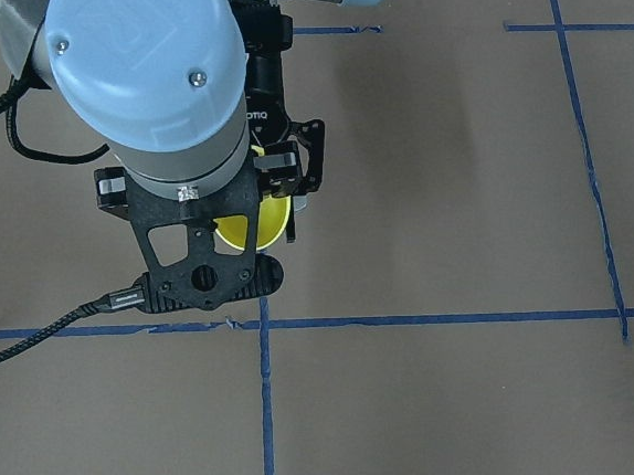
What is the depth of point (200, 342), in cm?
82.2
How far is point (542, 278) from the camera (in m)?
0.874
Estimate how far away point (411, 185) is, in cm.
91.6
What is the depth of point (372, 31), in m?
1.007
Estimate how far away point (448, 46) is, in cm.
100.6
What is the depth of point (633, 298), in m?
0.867
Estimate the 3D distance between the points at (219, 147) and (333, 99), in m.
0.611
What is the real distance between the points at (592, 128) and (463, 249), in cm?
24.5
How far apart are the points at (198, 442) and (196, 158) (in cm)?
49.4
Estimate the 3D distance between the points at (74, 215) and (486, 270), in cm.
47.9
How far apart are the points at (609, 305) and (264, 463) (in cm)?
42.2
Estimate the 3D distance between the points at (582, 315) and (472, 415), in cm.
17.4
